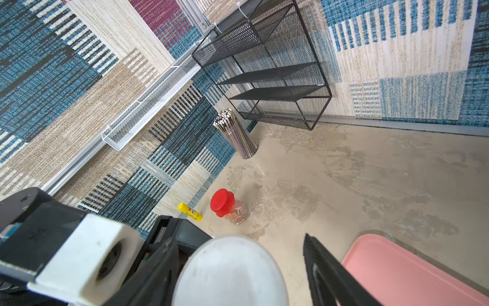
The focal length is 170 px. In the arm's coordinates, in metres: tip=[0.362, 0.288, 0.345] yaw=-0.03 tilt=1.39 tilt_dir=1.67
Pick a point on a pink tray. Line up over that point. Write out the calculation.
Pink tray: at (410, 270)
Spot straight below the gripper: (242, 249)
Error right in the image: about 0.108 m
Error up in the image: about 0.062 m, ignoring height (the point only appears below the landing spot because of the viewpoint)
Image right, in the arm's axes = (cos(yaw), sin(yaw)) = (cos(-0.03), sin(-0.03)) = (1.000, -0.030)
Image up, in the arm's axes = (-sin(yaw), cos(yaw)) = (0.030, 1.000)
Move = error right * image right + error up * image up = 0.108 * (1.000, -0.030) + 0.062 * (0.030, 1.000) = (0.110, 0.059) m
New position = tip + move = (0.362, 0.288) + (0.110, 0.059) = (0.472, 0.347) m
Distance to move = sqrt(0.110^2 + 0.059^2) = 0.125 m
Lined up before the move (within 0.02 m)? 0.125 >= 0.02, so no
